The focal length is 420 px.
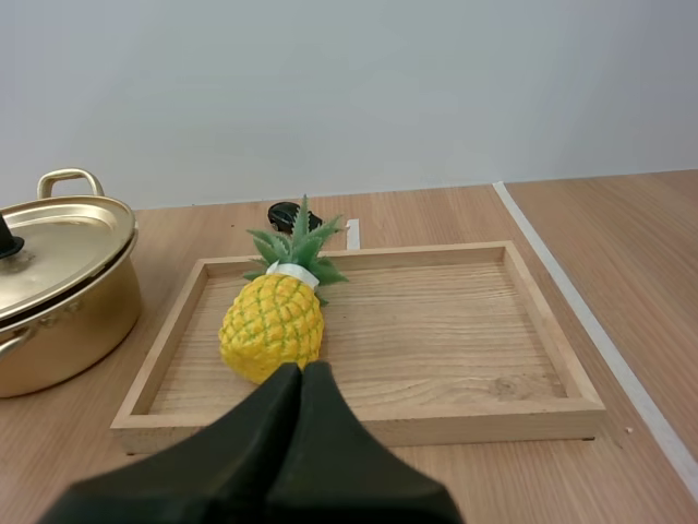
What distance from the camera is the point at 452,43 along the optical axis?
39.6 cm

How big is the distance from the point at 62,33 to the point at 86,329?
11.64 inches

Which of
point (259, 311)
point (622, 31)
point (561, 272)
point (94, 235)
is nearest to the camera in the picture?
point (259, 311)

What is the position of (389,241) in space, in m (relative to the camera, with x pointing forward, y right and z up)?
(0.402, 0.036, 0.023)

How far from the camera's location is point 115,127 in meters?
0.443

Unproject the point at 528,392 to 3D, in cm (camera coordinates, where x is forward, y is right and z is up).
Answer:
(24.5, 10.3, -7.3)

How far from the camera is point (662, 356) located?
0.880 ft

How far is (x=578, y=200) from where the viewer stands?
1.430 ft

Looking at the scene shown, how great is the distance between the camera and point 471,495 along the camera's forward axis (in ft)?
0.685

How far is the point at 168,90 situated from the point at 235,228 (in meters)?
0.152

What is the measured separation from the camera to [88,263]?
0.273 metres

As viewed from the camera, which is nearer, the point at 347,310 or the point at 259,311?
the point at 259,311

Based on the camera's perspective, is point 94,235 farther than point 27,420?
Yes

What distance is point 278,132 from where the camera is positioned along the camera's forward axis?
44.8cm

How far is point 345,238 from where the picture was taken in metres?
0.411

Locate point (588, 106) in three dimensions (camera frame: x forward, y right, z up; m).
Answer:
(0.433, 0.244, 0.165)

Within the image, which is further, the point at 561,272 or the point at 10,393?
the point at 561,272

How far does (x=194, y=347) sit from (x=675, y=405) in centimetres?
30.1

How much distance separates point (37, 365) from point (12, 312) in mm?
49

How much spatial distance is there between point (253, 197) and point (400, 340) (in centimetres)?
28.6

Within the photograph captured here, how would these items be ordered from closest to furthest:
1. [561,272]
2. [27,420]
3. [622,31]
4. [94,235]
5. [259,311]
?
[259,311], [27,420], [94,235], [561,272], [622,31]

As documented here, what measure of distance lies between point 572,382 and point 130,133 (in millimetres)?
466

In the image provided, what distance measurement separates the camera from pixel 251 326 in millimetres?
234
